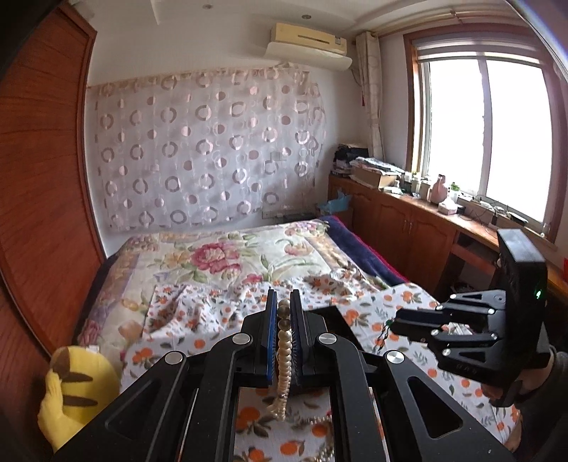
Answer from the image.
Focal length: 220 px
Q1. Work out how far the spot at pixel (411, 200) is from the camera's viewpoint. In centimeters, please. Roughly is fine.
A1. 145

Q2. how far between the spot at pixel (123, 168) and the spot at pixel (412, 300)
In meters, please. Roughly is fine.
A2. 2.23

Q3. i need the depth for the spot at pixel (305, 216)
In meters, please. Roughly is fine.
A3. 2.28

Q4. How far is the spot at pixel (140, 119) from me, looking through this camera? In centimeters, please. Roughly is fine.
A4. 140

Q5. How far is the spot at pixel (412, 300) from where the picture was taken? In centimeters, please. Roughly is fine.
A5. 45

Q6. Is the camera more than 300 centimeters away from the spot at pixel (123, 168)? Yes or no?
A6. no

